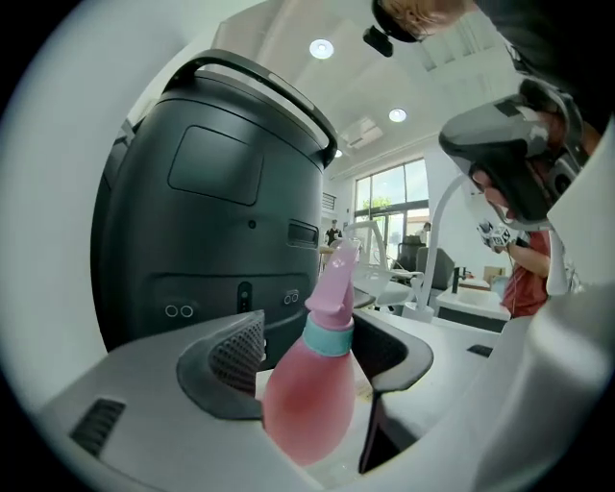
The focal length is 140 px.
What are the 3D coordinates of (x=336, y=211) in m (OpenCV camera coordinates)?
(1.421, -1.665, 7.078)

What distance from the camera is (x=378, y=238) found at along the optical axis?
0.876m

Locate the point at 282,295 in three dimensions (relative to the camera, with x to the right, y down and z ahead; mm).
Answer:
(-62, 120, 331)

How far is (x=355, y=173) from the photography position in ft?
20.335

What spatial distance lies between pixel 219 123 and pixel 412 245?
2.862m

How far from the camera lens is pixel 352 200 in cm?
641.1

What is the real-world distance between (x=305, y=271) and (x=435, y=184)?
542.7 centimetres

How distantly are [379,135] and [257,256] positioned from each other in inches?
253.26

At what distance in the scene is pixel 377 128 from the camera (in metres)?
4.064

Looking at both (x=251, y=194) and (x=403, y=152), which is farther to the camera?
(x=403, y=152)

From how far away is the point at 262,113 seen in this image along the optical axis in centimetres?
25.3

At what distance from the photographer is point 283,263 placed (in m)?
0.330

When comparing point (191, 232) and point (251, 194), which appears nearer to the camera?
point (191, 232)

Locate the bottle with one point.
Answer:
(312, 394)

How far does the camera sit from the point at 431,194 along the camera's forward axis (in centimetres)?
361.1

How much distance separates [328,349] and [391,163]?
6.539m

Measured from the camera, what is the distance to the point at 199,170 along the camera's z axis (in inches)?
7.63

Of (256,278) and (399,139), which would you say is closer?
(256,278)
